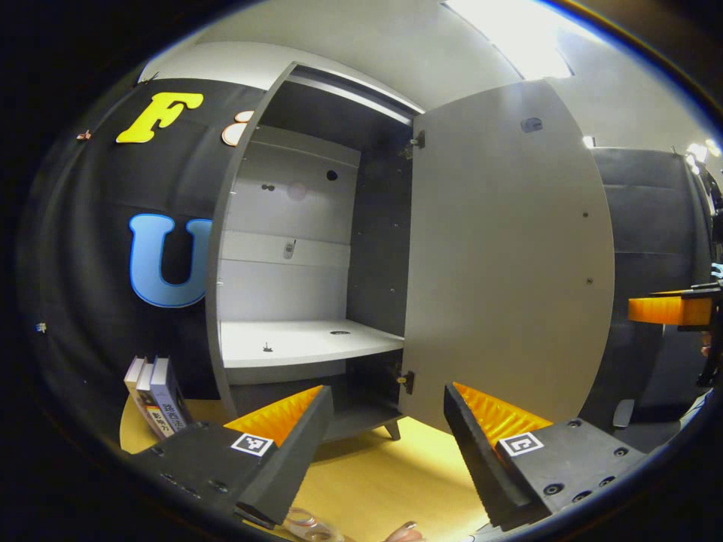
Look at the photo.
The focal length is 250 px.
[INFO] camera range to the shelf at (299, 342) (m): 0.409
[INFO] measured distance point (323, 112) to the cabinet at (227, 248) (m): 0.453
[INFO] distant one of the door at (510, 256), the cabinet at (227, 248): cabinet
[INFO] spatial distance point (375, 436) to the door at (510, 256) (m): 0.595
[INFO] depth at point (233, 138) (m): 0.653
[INFO] lens-to-point (490, 238) distance (m): 0.332
[INFO] the shelf at (299, 342)–point (231, 238) distance (m): 0.345
[INFO] point (405, 454) z-depth (m): 0.416
